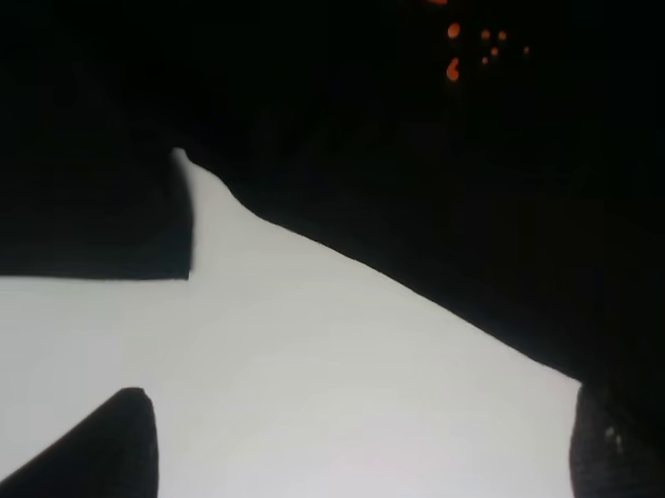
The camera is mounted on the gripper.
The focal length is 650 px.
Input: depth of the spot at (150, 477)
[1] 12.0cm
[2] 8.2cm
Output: [1]
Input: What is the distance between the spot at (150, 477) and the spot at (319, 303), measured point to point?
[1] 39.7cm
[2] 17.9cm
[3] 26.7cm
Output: [2]
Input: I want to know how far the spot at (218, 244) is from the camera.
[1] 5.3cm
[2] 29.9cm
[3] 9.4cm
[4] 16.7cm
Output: [2]
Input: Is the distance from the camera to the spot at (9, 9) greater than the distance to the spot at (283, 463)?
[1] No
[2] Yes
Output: [1]
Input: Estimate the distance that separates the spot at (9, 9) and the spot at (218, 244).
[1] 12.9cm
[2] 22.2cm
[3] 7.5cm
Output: [1]
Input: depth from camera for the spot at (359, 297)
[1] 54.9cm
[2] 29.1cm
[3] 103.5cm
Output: [2]
